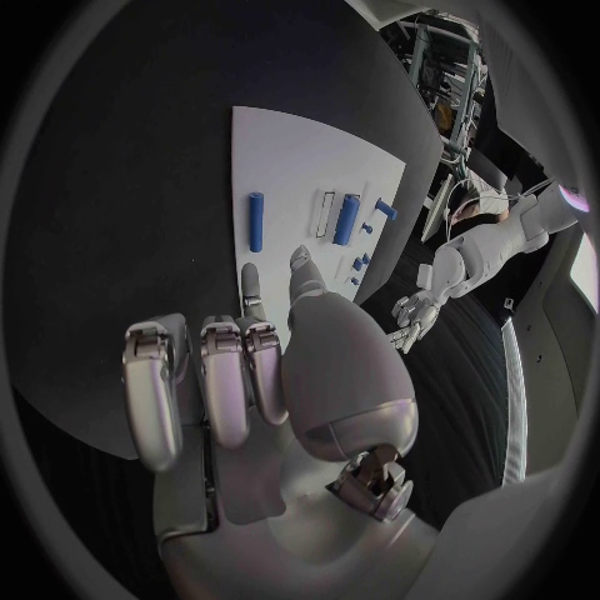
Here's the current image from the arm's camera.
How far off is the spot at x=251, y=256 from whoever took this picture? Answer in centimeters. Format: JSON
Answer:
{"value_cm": 19.4}
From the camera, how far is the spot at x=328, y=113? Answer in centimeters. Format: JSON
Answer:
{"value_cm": 14.5}
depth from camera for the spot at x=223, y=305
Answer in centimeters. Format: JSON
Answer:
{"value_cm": 21.0}
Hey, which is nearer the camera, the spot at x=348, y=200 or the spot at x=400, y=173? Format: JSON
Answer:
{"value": "spot at x=348, y=200"}
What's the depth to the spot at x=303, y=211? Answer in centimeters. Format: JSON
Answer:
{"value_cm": 20.5}
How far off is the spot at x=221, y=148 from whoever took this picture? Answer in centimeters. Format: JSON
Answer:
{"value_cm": 11.1}
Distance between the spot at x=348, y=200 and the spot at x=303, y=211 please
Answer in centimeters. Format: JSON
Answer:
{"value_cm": 6.6}
